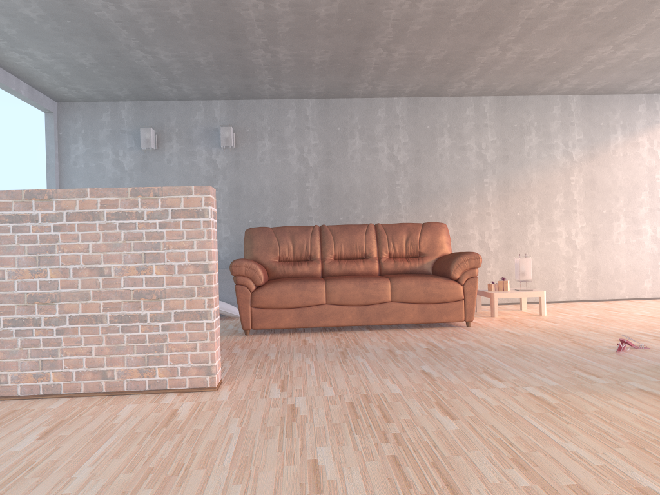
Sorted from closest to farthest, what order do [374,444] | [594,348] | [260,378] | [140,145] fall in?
[374,444], [260,378], [594,348], [140,145]

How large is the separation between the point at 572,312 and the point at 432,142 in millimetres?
2448

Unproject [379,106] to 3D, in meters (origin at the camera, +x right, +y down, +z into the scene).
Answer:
(0.58, -1.65, 6.68)

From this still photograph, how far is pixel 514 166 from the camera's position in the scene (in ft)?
22.2

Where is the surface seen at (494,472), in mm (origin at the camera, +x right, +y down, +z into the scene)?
(511, 699, 1773)

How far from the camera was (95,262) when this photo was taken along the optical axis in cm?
291

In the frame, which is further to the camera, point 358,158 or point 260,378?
point 358,158

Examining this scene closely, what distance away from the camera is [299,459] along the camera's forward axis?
193 centimetres

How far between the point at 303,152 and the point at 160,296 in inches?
157

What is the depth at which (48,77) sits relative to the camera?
5.55 m

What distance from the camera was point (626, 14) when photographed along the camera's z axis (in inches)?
175

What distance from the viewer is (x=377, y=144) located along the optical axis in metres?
6.68

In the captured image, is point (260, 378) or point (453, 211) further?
point (453, 211)

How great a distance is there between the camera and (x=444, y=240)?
18.7ft

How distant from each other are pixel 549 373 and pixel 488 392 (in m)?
0.56

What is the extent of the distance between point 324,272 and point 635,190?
4.07m

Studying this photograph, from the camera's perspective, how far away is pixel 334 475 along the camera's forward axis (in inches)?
70.5

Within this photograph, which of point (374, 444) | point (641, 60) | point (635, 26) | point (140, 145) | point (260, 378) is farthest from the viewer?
point (140, 145)

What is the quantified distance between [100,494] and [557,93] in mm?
6568

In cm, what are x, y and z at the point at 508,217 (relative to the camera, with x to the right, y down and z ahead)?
(212, -35, 676)

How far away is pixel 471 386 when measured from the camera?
287cm

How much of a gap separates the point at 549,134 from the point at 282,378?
507cm
